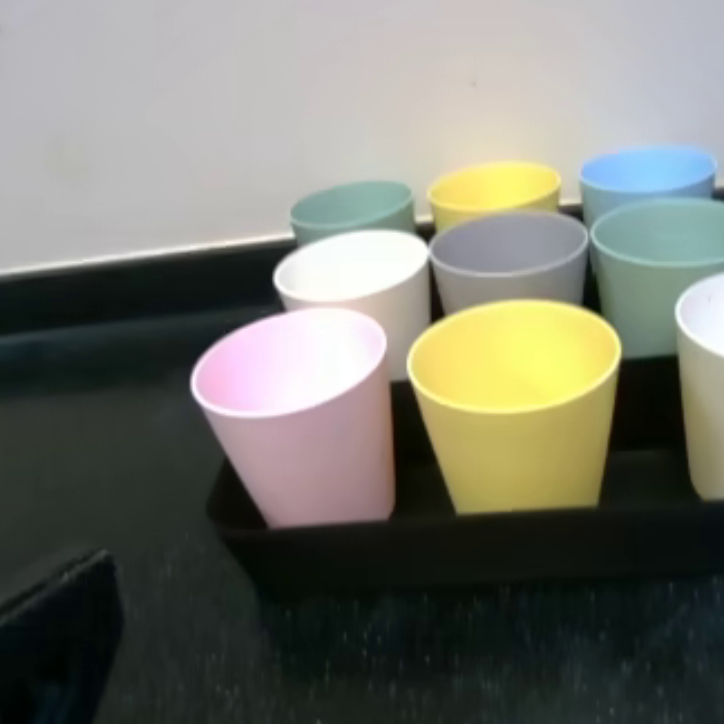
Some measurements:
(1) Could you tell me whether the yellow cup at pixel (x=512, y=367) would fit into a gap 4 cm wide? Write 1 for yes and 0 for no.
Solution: 0
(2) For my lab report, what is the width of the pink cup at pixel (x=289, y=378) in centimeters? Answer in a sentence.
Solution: It's about 6.6 cm across.
